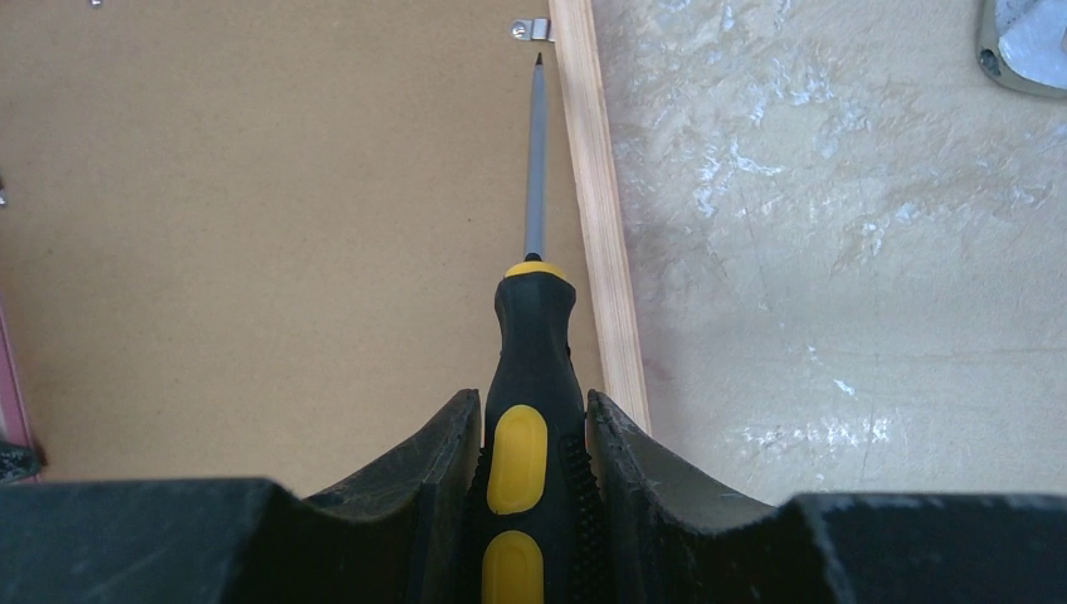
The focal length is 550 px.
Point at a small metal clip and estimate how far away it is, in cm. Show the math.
Position in the image: (531, 30)
Edge pixels: (511, 29), (551, 29)
Apparent size = 551 − 511 = 40 px
True size ≈ 1.7 cm
Depth = focal length × true size ÷ apparent size = 550 × 1.7 ÷ 40 = 23.4 cm
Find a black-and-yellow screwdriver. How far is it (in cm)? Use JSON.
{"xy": [535, 534], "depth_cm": 9.7}
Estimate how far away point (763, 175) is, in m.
0.209
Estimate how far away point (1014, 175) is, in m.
0.193
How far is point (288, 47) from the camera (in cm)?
24.0
